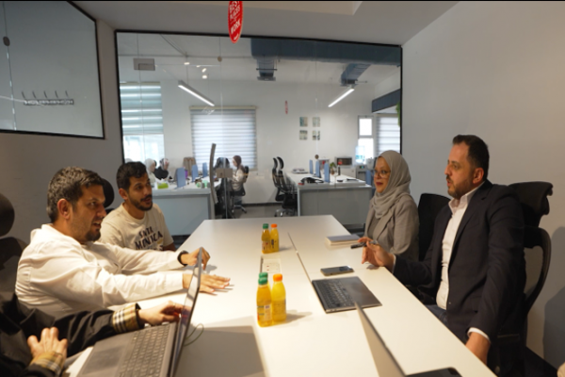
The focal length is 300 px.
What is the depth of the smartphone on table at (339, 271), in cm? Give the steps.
Edge pixels: (321, 272), (353, 268)
Physical size across the view: about 16.3 cm
Size in the image = sqrt((353 - 321)^2 + (272 - 268)^2) = 32 px
Distance = focal length * physical size / size in the image = 300 * 16.3 / 32 = 152.8 cm
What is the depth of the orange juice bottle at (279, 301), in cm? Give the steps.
Edge pixels: (277, 273), (279, 322)
Physical size across the view: about 18.0 cm
Size in the image = sqrt((279 - 277)^2 + (322 - 273)^2) = 49 px
Distance = focal length * physical size / size in the image = 300 * 18.0 / 49 = 110.2 cm
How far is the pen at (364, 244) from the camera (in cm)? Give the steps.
Edge pixels: (350, 247), (377, 242)
Physical size across the view: about 17.9 cm
Size in the image = sqrt((377 - 350)^2 + (247 - 242)^2) = 27 px
Distance = focal length * physical size / size in the image = 300 * 17.9 / 27 = 198.9 cm
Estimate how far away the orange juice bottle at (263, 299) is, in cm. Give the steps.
Edge pixels: (262, 272), (265, 326)
Physical size across the view: about 19.0 cm
Size in the image = sqrt((265 - 262)^2 + (326 - 272)^2) = 54 px
Distance = focal length * physical size / size in the image = 300 * 19.0 / 54 = 105.6 cm
